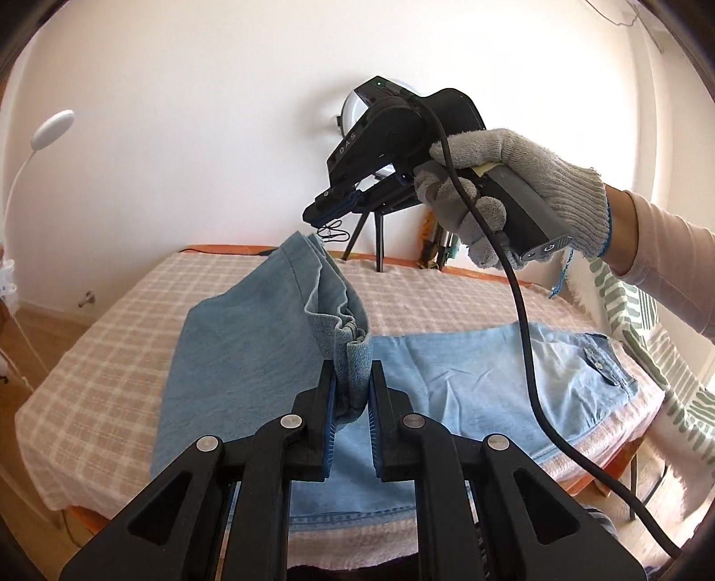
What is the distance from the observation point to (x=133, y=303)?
1.177 ft

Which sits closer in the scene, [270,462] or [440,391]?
[270,462]

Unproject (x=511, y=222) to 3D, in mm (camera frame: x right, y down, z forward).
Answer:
(84, -39, 125)

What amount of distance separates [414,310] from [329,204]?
0.975ft

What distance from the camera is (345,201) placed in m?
0.221

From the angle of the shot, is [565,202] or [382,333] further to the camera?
[382,333]

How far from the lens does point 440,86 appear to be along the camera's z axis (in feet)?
1.761

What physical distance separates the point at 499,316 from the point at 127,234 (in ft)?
3.330

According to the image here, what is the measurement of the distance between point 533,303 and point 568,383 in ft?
1.288

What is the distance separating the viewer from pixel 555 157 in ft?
0.372

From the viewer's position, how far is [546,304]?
2.164 ft

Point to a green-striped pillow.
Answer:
[634,313]

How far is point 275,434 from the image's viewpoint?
0.068 m

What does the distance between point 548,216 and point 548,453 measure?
0.261 meters

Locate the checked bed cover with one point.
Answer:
[111,357]

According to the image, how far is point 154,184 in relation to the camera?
56.4 cm

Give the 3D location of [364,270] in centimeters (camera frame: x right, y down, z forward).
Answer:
(2.7, -5.6, 60.9)

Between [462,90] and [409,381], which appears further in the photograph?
[462,90]

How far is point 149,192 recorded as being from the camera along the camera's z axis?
57.2cm
